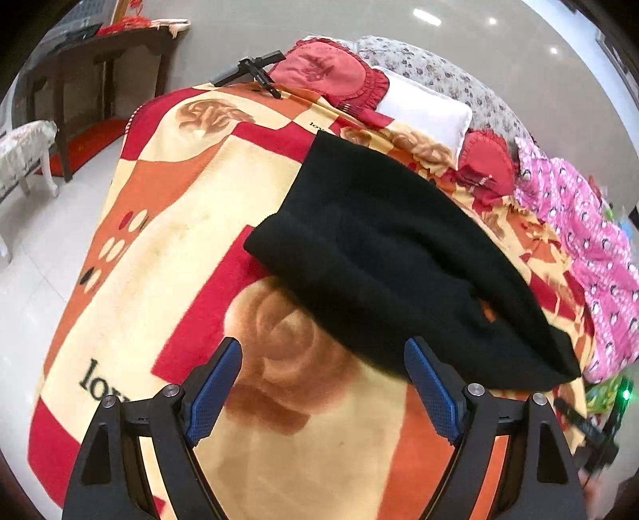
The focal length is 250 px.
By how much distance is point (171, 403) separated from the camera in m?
0.066

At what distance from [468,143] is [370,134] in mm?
421

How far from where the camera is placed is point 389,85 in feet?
2.159

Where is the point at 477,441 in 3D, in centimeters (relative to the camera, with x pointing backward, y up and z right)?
(-4.7, -4.8, 4.4)

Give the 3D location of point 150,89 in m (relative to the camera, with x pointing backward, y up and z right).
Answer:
(-0.982, 1.137, -1.080)

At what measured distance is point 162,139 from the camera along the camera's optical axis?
15.48 inches

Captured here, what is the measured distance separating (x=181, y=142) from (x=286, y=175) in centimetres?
27.0

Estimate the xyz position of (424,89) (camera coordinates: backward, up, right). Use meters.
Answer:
(-0.653, 0.630, 0.365)

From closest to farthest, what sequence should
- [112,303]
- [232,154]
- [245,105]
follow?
[112,303], [232,154], [245,105]

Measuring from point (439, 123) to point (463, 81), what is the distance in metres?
0.264

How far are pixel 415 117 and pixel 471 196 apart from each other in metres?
0.341

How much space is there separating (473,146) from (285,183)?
0.830 m

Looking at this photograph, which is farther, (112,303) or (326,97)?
(326,97)

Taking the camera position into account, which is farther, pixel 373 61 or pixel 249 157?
pixel 373 61

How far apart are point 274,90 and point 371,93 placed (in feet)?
1.037

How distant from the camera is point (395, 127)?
0.645 metres

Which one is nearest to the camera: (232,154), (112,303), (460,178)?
(112,303)

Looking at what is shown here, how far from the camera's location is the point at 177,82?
0.983 m

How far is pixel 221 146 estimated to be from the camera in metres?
0.313

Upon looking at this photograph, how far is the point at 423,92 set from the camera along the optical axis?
0.654 metres

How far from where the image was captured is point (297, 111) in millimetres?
600

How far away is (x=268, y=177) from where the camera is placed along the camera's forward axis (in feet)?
1.026
